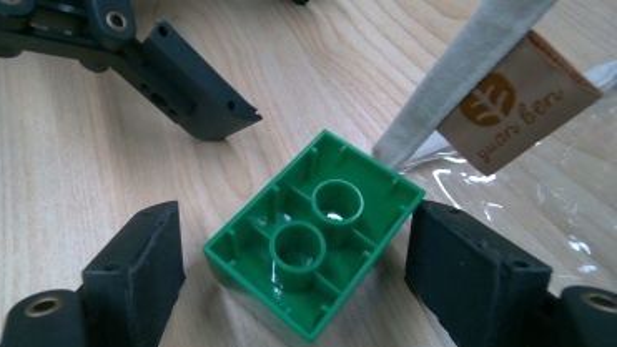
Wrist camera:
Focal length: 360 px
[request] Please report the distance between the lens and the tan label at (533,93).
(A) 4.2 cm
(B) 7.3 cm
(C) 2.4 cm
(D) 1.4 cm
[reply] B
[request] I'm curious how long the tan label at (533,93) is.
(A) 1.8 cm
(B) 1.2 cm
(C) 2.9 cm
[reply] C
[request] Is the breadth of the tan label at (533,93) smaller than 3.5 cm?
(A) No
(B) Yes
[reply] B
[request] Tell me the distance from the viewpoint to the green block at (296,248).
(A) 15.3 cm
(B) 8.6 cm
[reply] B
